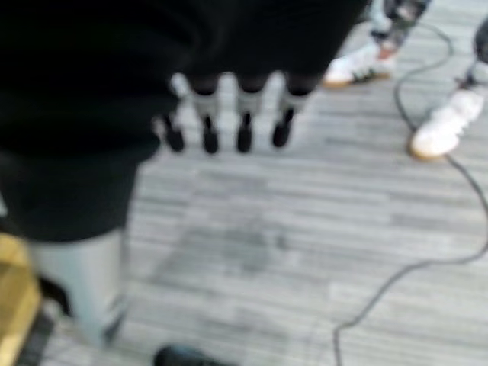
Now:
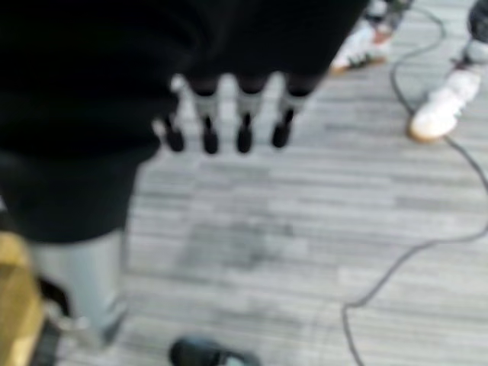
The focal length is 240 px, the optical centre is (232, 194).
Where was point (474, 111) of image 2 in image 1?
[478, 131]
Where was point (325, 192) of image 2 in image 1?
[321, 205]
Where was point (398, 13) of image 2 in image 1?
[403, 30]
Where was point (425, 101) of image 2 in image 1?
[427, 118]
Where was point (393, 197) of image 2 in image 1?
[389, 214]
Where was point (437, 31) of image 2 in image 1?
[444, 48]
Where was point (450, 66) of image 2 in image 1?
[454, 86]
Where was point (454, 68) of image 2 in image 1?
[458, 87]
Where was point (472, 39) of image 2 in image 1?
[477, 60]
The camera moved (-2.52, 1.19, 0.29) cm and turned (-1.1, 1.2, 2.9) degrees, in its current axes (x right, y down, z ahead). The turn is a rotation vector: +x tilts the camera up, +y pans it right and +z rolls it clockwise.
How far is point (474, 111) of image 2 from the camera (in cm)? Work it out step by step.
Same point in image 1: (478, 131)
Lens distortion: small
Corrected for the turn = (478, 131) rotated by (1.1, -1.2, -2.9) degrees = (466, 115)
Parallax in x = 466 − 474 = -8 px, too small to triangulate
Depth by eye ≈ 71.0 cm
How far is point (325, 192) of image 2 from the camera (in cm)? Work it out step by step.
Same point in image 1: (321, 205)
Lens distortion: small
Corrected for the turn = (321, 205) rotated by (1.1, -1.2, -2.9) degrees = (316, 196)
Parallax in x = 316 − 325 = -9 px, too small to triangulate
Depth by eye ≈ 64.5 cm
